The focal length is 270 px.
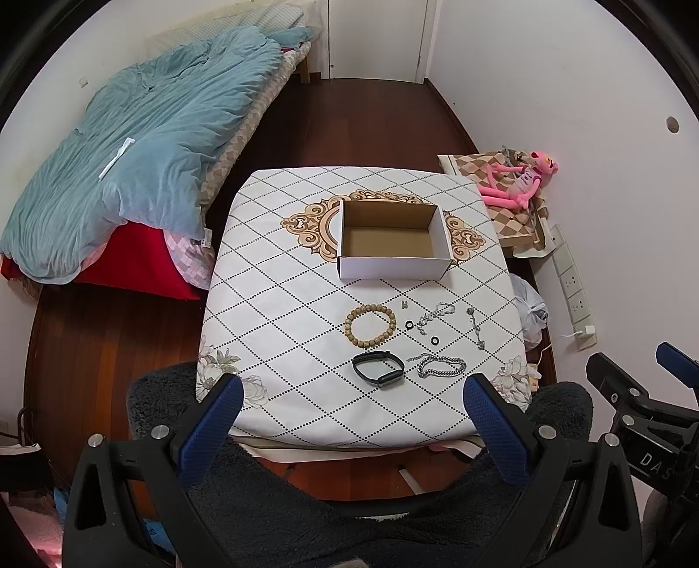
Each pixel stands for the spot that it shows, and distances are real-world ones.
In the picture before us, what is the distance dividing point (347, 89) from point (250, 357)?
222.7 cm

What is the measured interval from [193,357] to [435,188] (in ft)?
2.997

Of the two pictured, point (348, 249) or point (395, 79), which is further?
point (395, 79)

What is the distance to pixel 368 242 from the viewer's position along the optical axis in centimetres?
48.4

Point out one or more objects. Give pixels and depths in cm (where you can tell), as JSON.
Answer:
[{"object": "chunky silver chain bracelet", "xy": [441, 366]}, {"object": "tiny clasp", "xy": [405, 304], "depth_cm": 43.2}, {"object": "empty white cardboard box", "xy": [393, 267], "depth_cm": 41.3}, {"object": "teal duvet", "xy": [144, 149], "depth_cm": 39.5}, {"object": "white diamond-patterned cloth", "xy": [280, 323], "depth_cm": 41.6}, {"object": "black wristband", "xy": [378, 368], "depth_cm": 39.0}]

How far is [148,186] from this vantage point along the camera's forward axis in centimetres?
39.7

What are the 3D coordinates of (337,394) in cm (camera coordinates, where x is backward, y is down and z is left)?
(-37.2, 14.2, 2.1)

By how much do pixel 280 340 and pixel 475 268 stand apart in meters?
0.373

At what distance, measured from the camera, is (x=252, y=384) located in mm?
370

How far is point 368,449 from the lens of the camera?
35.3 centimetres

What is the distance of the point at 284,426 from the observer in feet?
1.135

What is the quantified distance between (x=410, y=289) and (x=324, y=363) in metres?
0.188

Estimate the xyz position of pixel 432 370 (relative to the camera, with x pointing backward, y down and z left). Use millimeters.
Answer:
(-386, 113, -124)

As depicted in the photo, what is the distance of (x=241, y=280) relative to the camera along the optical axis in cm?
44.6

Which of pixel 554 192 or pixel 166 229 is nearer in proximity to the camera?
pixel 166 229

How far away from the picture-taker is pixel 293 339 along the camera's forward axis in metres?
0.406

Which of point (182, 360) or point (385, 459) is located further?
point (182, 360)

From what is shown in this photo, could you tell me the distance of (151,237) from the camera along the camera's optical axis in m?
0.494
